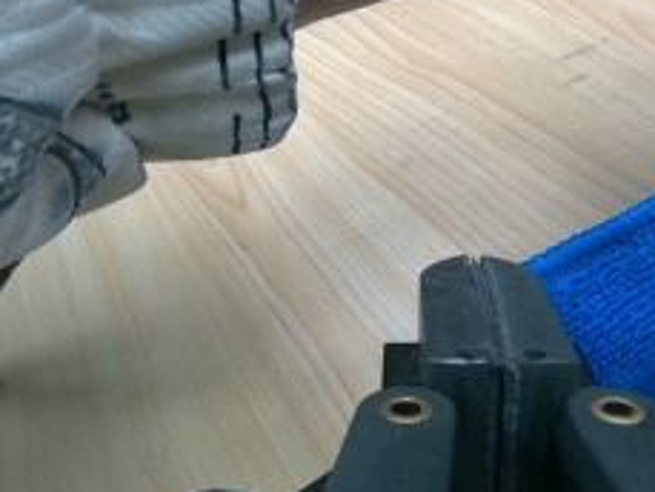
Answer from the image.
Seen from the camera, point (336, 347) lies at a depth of 22.1cm.
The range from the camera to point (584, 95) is 29.0cm.
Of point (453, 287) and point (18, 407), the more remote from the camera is point (18, 407).
